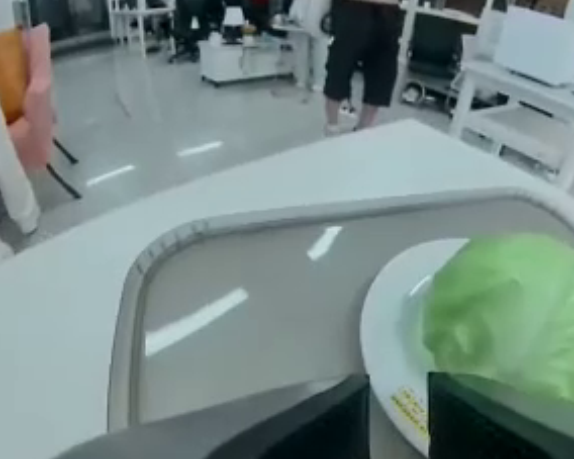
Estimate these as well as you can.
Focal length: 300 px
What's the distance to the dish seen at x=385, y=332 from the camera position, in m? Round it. About 0.15 metres
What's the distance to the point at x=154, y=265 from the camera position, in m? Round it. About 0.20 metres
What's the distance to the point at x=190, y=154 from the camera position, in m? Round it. About 2.12 metres
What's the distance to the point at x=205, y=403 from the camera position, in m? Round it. About 0.13 metres
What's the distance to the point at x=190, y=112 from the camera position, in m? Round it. About 2.73 metres
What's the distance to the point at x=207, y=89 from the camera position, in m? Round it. About 3.22 metres
